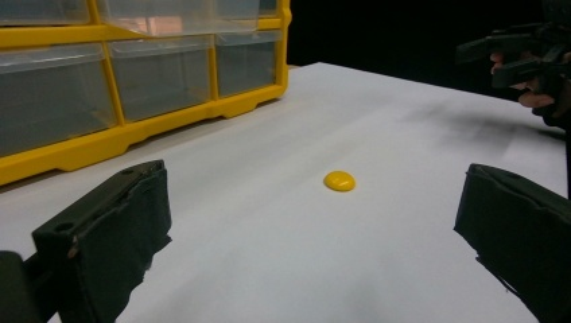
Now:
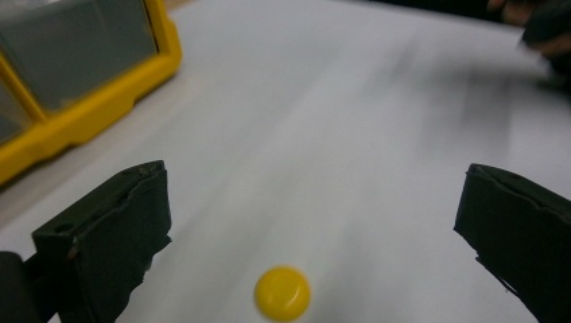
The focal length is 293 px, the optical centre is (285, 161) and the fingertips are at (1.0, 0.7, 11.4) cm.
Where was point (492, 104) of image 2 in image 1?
[497, 138]
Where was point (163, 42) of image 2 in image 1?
[279, 78]
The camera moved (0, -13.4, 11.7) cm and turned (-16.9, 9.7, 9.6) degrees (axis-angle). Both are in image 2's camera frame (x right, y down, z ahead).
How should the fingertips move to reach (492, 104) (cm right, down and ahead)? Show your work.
Same point in image 1: (497, 138)
Lens distortion: small
Corrected for the turn = (497, 138) rotated by (16.9, -9.7, -9.6) degrees = (429, 22)
Parallax in y = 22 - 104 = -82 px
Pixels from centre = 22 - 161 = -139 px
Depth = (focal length · move down - pixels from centre · move ahead) / parallax = (293 · (-13.4) - (-139) · 11.7) / (-82) = (-3926.2 - (-1626.3)) / (-82) = -2299.9 / (-82) = 28.0 cm
Right of the camera ≈ 19.9 cm
Down from the camera ≈ -5.6 cm
Offset = (right, down, depth) - fingertips = (19.9, -5.6, 28.0) - (1.0, 0.7, 11.4) = (18.9, -6.3, 16.6) cm
Between the fingers? no
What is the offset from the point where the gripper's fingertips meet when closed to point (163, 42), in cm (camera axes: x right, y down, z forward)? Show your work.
Same point in image 1: (279, 78)
Lens distortion: small
Corrected for the turn = (279, 78) rotated by (16.9, -9.7, -9.6) degrees = (200, -23)
Parallax in y = -23 - 42 = -65 px
Pixels from centre = -23 - 161 = -184 px
Depth = (focal length · move down - pixels from centre · move ahead) / parallax = (293 · (-13.4) - (-184) · 11.7) / (-65) = (-3926.2 - (-2152.8)) / (-65) = -1773.4 / (-65) = 27.3 cm
Right of the camera ≈ -11.5 cm
Down from the camera ≈ -11.3 cm
Offset = (right, down, depth) - fingertips = (-11.5, -11.3, 27.3) - (1.0, 0.7, 11.4) = (-12.5, -12.0, 15.9) cm
Between the fingers? no
